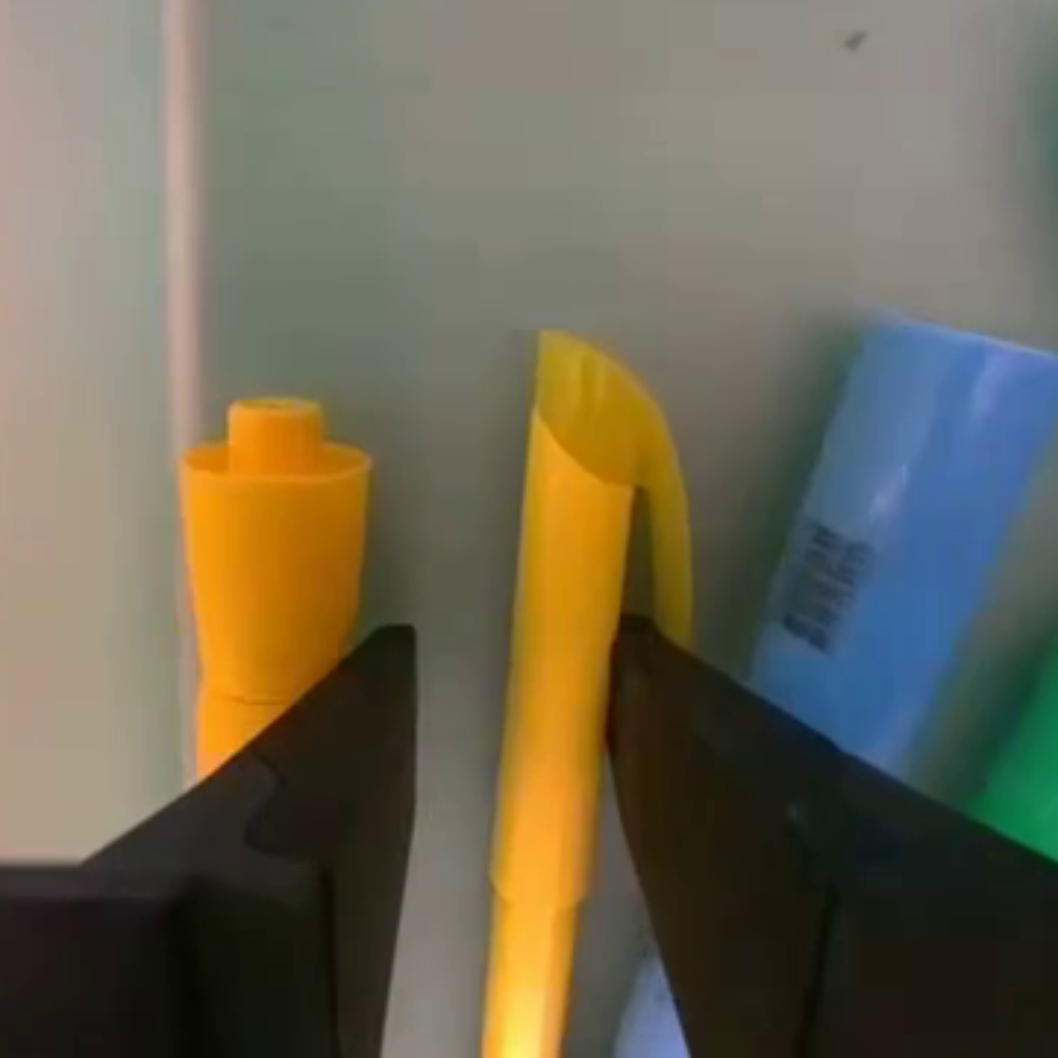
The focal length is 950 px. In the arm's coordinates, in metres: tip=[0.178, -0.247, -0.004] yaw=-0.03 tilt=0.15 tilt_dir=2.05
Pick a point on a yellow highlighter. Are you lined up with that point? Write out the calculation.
Yellow highlighter: at (565, 648)
Where the gripper would land: (516, 685)
Error right in the picture ~ 0.005 m
Error up in the picture ~ 0.008 m
Picture right, in the arm's axes = (cos(yaw), sin(yaw)) = (cos(-0.03), sin(-0.03)) = (1.000, -0.030)
Picture up, in the arm's axes = (-sin(yaw), cos(yaw)) = (0.030, 1.000)
Move = error right * picture right + error up * picture up = 0.005 * (1.000, -0.030) + 0.008 * (0.030, 1.000) = (0.005, 0.008) m
New position = tip + move = (0.178, -0.247) + (0.005, 0.008) = (0.183, -0.239) m
Length of the move = sqrt(0.005**2 + 0.008**2) = 0.009 m
Lined up (within 0.02 m)? 0.009 < 0.02, so yes
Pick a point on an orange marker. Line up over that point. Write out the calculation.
Orange marker: at (274, 548)
Where the gripper would land: (516, 685)
Error right in the picture ~ -0.024 m
Error up in the picture ~ 0.020 m
Picture right, in the arm's axes = (cos(yaw), sin(yaw)) = (cos(-0.03), sin(-0.03)) = (1.000, -0.030)
Picture up, in the arm's axes = (-sin(yaw), cos(yaw)) = (0.030, 1.000)
Move = error right * picture right + error up * picture up = -0.024 * (1.000, -0.030) + 0.020 * (0.030, 1.000) = (-0.023, 0.021) m
New position = tip + move = (0.178, -0.247) + (-0.023, 0.021) = (0.155, -0.226) m
Length of the move = sqrt((-0.023)**2 + 0.021**2) = 0.031 m
Lined up already (within 0.02 m)? 0.031 >= 0.02, so no
